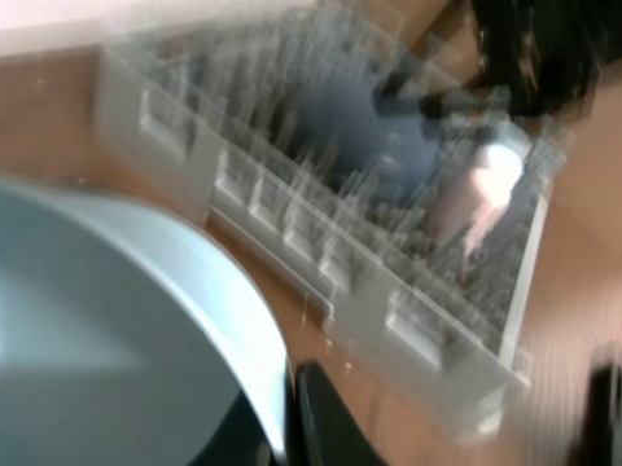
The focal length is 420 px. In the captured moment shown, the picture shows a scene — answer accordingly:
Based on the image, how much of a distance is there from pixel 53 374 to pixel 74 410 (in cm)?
1.2

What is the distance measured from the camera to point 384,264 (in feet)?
1.10

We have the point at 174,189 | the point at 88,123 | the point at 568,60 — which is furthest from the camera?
the point at 88,123

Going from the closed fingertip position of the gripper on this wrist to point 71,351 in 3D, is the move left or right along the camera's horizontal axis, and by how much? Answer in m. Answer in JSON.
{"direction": "left", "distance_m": 0.061}

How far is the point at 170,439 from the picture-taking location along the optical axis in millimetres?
112

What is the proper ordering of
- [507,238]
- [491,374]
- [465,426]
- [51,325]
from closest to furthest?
1. [51,325]
2. [491,374]
3. [465,426]
4. [507,238]

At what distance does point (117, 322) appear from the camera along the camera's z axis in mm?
109

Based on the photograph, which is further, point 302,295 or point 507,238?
point 507,238

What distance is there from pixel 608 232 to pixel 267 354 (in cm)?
89.6

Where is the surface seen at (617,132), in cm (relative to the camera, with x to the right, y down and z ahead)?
(50.1, -16.5, 71.0)

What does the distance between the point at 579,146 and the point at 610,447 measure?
51.2 centimetres

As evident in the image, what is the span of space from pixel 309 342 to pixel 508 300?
0.824ft

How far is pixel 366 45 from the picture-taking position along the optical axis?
2.292 ft

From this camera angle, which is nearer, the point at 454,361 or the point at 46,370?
the point at 46,370

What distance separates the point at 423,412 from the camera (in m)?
0.37

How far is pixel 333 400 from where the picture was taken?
0.239ft

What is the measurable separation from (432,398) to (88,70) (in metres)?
0.52

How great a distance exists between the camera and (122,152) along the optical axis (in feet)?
1.38

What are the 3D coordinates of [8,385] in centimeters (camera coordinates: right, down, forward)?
(-8.6, 4.3, 11.4)

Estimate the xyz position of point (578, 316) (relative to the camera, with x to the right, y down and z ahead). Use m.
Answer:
(0.367, 0.115, 0.594)

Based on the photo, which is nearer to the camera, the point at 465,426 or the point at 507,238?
the point at 465,426

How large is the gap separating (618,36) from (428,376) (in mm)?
264

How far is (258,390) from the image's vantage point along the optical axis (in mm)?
70

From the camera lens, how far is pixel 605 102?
27.46 inches

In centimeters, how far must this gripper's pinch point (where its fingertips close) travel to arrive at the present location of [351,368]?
30.2

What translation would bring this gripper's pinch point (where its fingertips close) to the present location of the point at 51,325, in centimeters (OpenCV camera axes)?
(-6.6, -0.8, 1.7)

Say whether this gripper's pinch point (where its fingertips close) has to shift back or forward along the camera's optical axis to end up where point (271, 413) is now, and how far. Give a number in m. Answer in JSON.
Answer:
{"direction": "back", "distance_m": 0.026}
